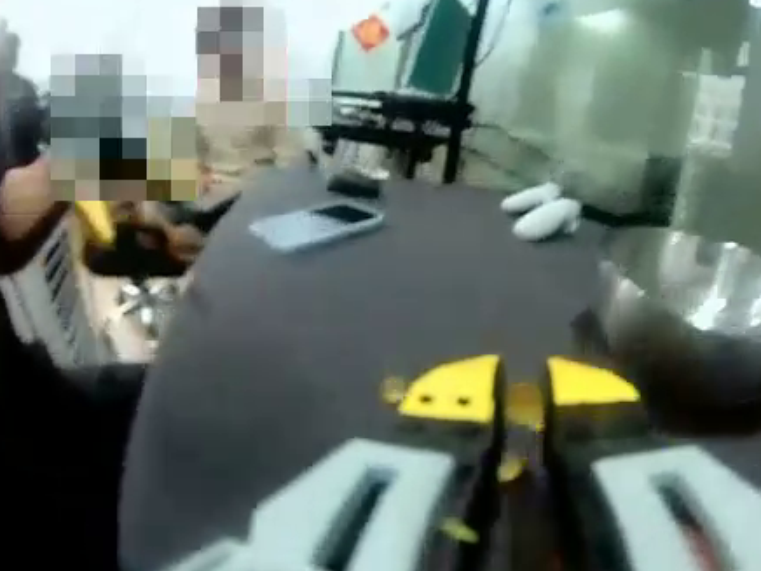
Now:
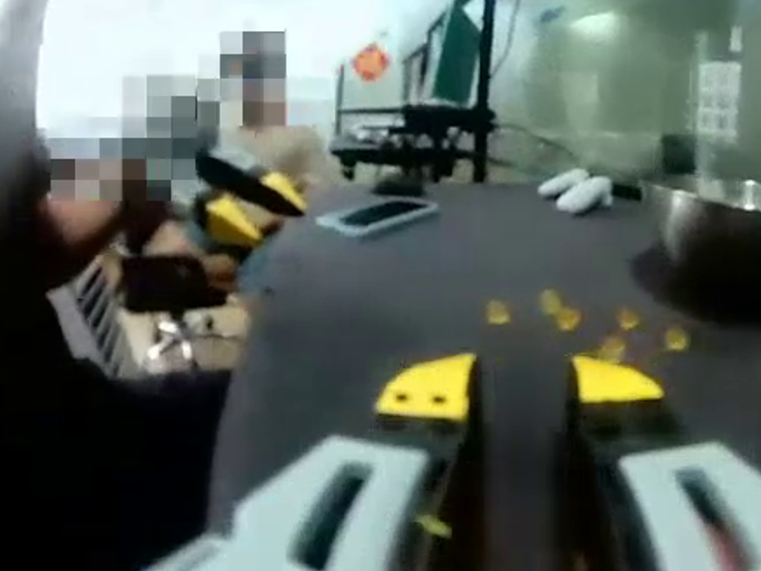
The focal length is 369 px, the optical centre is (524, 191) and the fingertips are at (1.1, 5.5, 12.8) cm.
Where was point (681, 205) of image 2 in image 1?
[624, 300]
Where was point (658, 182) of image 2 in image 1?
[613, 245]
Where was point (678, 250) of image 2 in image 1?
[616, 347]
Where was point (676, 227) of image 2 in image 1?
[616, 324]
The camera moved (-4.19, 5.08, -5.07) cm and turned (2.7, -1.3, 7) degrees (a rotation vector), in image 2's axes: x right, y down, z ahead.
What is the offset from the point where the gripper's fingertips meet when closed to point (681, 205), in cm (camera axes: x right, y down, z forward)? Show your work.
Same point in image 1: (624, 300)
Lens distortion: small
With the camera's turn undone = (624, 300) rotated by (-2.7, 1.3, -7) degrees = (648, 306)
Disparity in y = 306 − 205 = 101 px
Pixels from centre = 306 − 191 = 115 px
Depth = (focal length × move down − pixels from centre × move ahead) ÷ disparity = (369 × 5.08 − 115 × (-5.07)) ÷ 101 = (1874.52 − (-583.05)) ÷ 101 = 2457.57 ÷ 101 = 24.3 cm
Right of the camera ≈ 11.1 cm
Down from the camera ≈ 1.0 cm
Offset = (right, down, depth) − fingertips = (11.1, 1.0, 24.3) − (1.1, 5.5, 12.8) = (10.0, -4.5, 11.5) cm
Would closing now pinch that exact spot? no
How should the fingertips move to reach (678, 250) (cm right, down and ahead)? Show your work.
Same point in image 1: (616, 347)
Lens distortion: noticeable, but triangulation still works here
With the camera's turn undone = (616, 347) rotated by (-2.7, 1.3, -7) degrees = (647, 356)
Disparity in y = 356 − 250 = 106 px
Pixels from centre = 356 − 191 = 165 px
Depth = (focal length × move down − pixels from centre × move ahead) ÷ disparity = (369 × 5.08 − 165 × (-5.07)) ÷ 106 = (1874.52 − (-836.55)) ÷ 106 = 2711.07 ÷ 106 = 25.6 cm
Right of the camera ≈ 11.5 cm
Down from the camera ≈ 4.4 cm
Offset = (right, down, depth) − fingertips = (11.5, 4.4, 25.6) − (1.1, 5.5, 12.8) = (10.4, -1.1, 12.8) cm
Would closing now pinch that exact spot? no
